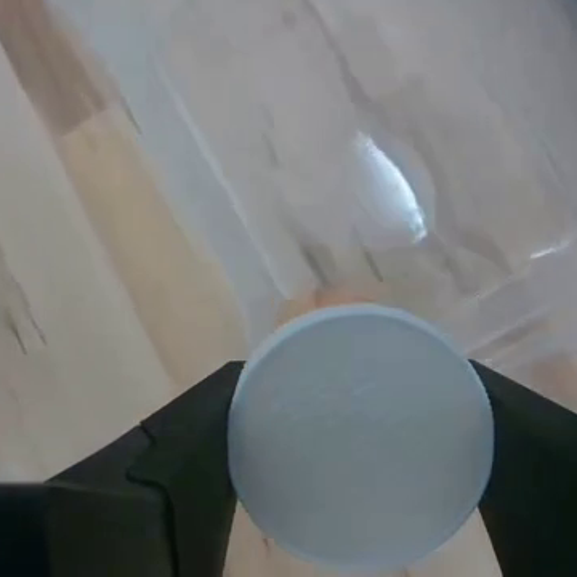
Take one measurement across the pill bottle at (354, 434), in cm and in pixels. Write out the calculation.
Actual span ≈ 4.5 cm
Opposite edges: (239, 376), (479, 497)
Span in pixels = √((479 - 239)² + (497 - 376)²) = 269 px
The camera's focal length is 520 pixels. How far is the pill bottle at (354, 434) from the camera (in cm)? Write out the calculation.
Depth = focal length × actual span / span in pixels = 520 × 4.5 / 269 = 8.7 cm
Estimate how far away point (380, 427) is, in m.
0.085
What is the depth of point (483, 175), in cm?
21.3
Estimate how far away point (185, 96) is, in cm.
22.9
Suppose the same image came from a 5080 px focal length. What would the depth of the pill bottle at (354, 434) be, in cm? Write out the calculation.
Depth = focal length × actual span / span in pixels = 5080 × 4.5 / 269 = 85.0 cm
